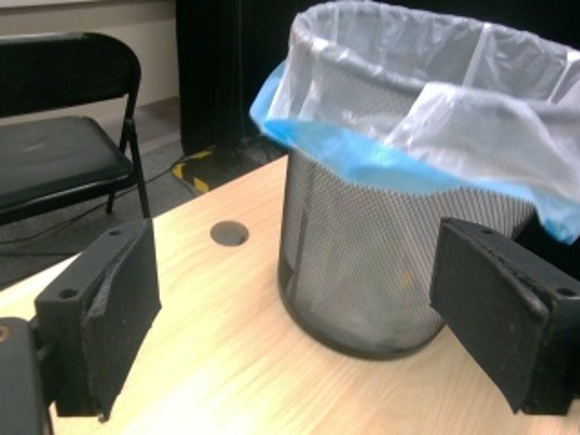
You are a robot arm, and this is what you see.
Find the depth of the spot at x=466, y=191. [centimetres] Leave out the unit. 27.0
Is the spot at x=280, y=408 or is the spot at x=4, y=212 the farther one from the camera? spot at x=4, y=212
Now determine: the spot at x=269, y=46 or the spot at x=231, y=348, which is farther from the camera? spot at x=269, y=46
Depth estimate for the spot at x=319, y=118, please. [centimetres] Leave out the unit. 25.4
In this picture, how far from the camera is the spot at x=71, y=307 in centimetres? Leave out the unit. 6.2
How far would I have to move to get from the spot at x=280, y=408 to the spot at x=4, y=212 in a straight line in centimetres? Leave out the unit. 82.2
